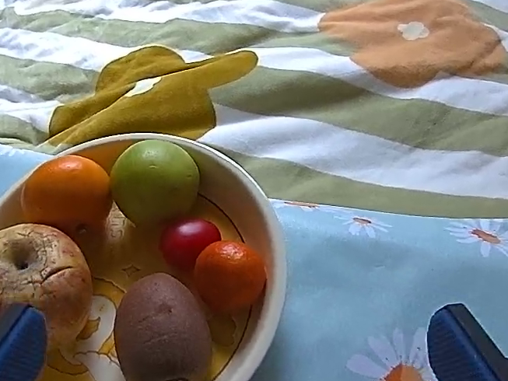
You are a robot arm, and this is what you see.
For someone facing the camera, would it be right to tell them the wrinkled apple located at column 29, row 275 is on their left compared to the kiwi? no
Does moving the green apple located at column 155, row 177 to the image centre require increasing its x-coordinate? yes
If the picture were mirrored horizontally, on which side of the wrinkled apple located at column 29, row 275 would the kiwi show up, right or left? left
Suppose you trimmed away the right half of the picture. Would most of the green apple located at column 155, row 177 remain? yes
